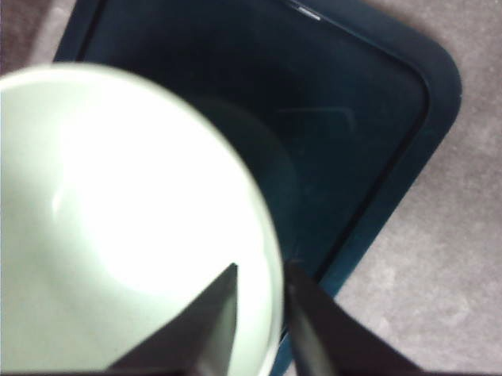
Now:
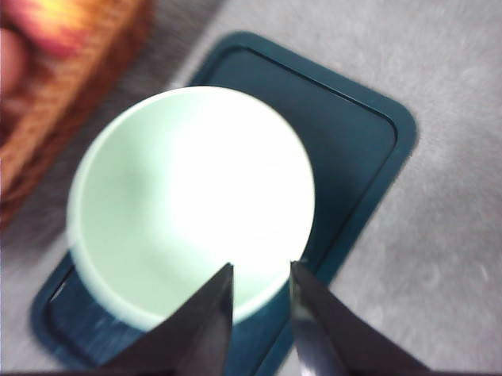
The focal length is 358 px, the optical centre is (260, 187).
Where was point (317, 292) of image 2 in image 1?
on the gripper
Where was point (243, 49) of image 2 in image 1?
out of view
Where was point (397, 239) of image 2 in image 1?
[413, 261]
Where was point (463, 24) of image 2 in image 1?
out of view
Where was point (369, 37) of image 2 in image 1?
out of view
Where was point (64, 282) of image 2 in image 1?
out of view
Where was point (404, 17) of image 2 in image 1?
out of view
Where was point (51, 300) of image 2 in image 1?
out of view
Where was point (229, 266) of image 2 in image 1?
on the gripper
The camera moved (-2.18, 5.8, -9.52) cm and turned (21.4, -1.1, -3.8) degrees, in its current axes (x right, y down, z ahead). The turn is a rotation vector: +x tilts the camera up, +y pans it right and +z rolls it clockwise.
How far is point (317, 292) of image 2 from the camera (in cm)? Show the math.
Match in image 1: it moves with the camera, so can't triangulate
Depth ~ 10.0 cm
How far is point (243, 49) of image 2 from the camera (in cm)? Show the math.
Match in image 1: out of view, so can't triangulate
Depth ~ 26.7 cm
